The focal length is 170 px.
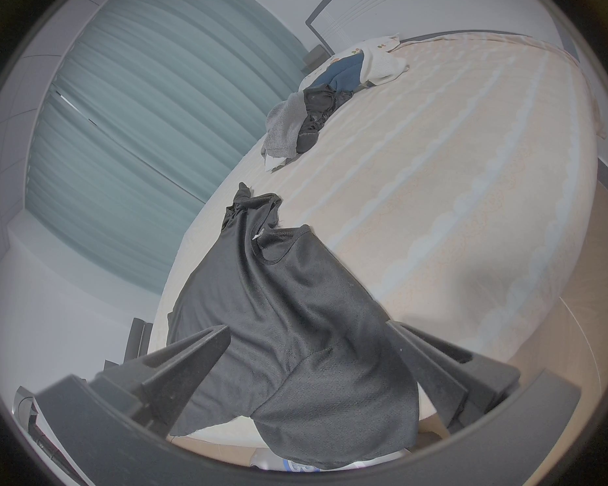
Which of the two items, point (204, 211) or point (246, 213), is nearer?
point (246, 213)

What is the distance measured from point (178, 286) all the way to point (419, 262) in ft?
2.628

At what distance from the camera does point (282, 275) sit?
204 millimetres

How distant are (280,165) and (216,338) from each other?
1.403 ft

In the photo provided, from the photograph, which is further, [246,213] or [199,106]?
[199,106]

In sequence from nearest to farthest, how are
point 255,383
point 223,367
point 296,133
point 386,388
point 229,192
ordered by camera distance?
point 386,388 → point 255,383 → point 223,367 → point 296,133 → point 229,192

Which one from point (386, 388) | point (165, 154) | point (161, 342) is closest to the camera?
point (386, 388)

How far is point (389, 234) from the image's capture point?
145 mm

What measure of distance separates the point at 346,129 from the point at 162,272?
8.233 feet

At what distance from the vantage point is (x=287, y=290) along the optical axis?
189 millimetres

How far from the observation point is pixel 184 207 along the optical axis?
145.9 cm

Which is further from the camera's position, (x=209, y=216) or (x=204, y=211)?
(x=204, y=211)

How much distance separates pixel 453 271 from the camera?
0.314 feet

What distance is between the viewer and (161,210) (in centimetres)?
138.4

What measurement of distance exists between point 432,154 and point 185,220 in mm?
1962

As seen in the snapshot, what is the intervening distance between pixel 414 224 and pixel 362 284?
0.232 feet

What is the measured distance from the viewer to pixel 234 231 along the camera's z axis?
370mm

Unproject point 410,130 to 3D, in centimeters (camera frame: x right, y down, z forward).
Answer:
(14.8, -15.6, 18.5)

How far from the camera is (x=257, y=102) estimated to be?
1155 mm

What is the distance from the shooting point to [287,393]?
0.120 metres

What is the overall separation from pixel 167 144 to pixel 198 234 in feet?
3.480

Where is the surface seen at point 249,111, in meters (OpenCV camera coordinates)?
(-0.466, -1.121, 1.177)

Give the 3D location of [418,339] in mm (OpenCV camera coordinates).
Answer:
(52, 44, 62)
